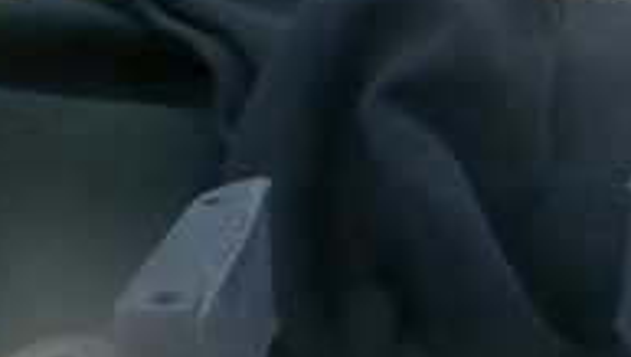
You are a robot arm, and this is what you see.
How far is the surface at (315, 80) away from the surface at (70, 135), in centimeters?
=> Close to 6.1 centimeters.
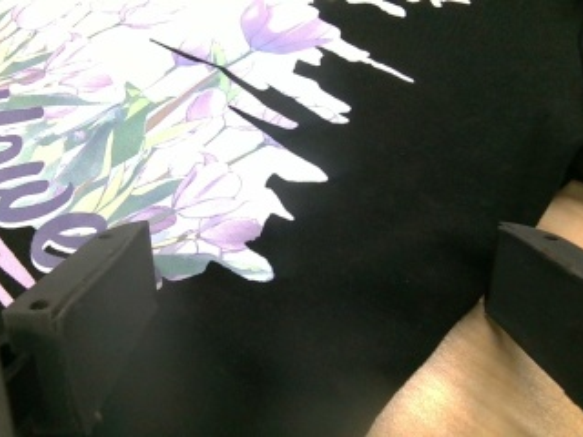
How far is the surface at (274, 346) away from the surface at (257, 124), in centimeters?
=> Close to 6.8 centimeters.
